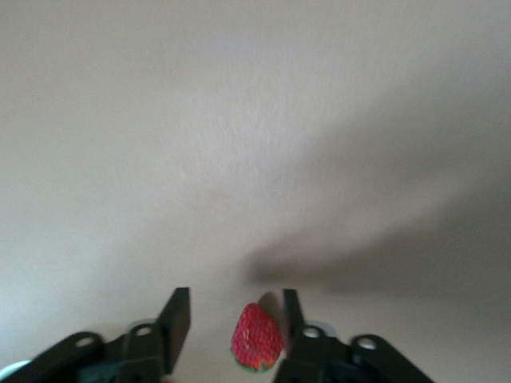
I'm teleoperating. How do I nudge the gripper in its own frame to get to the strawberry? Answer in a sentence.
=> The arm brings its fingertips to the strawberry by translating the gripper 1.0 centimetres right, 2.6 centimetres down and 0.6 centimetres forward.
